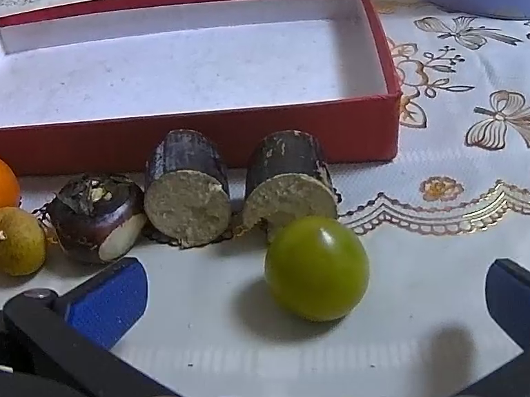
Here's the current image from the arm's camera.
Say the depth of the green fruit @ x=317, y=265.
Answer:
15.1 centimeters
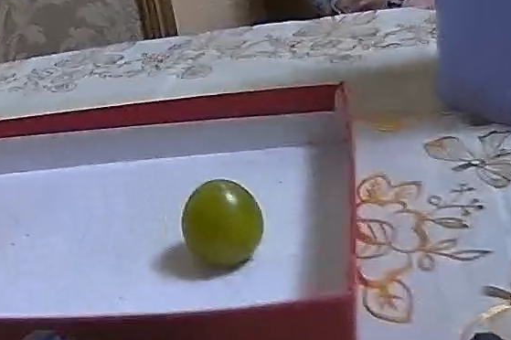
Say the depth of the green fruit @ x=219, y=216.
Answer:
27.2 centimeters
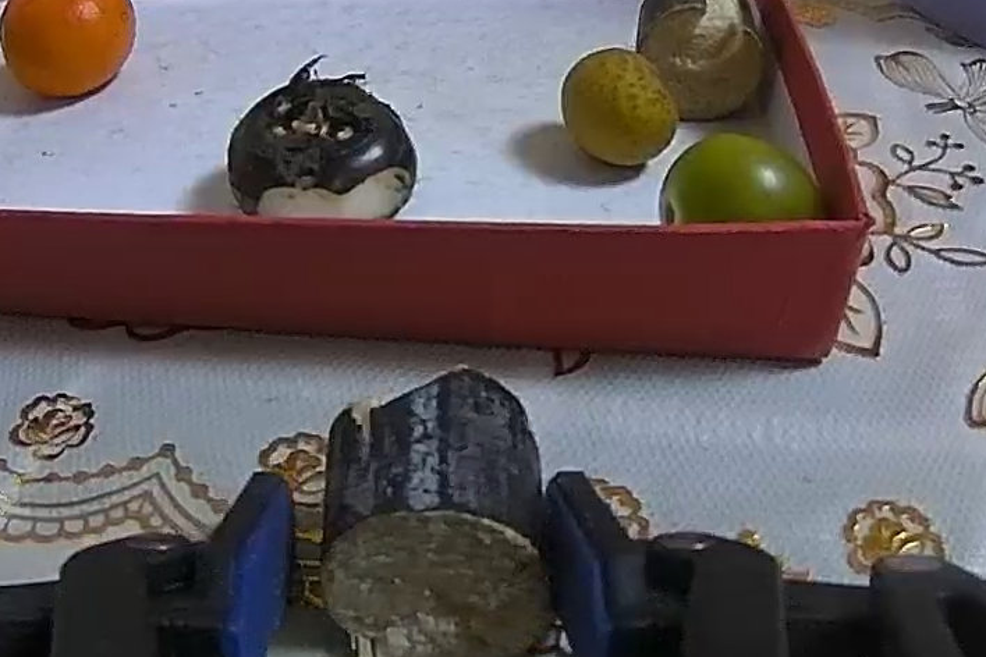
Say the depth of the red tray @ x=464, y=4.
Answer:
33.8 centimeters
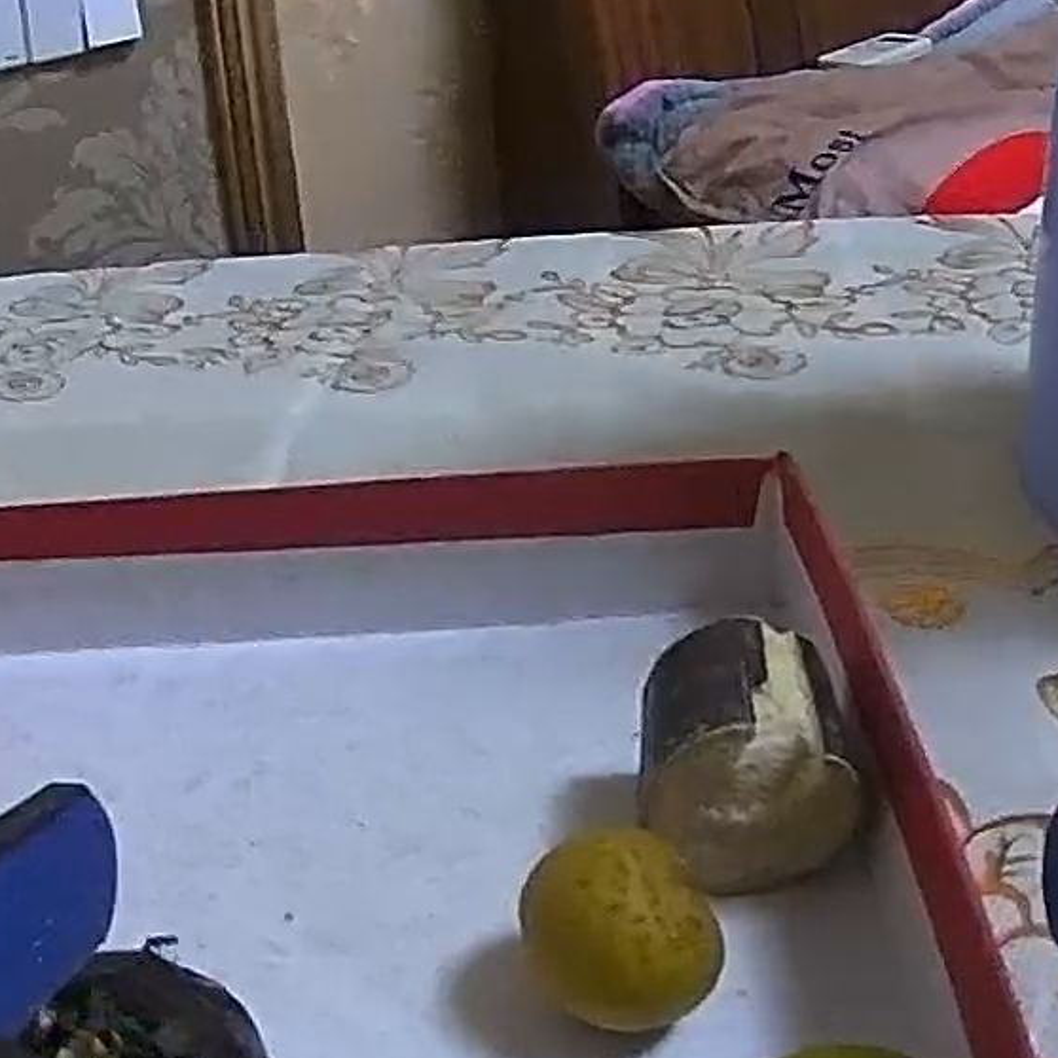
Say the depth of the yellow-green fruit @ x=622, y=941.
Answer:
18.4 centimeters
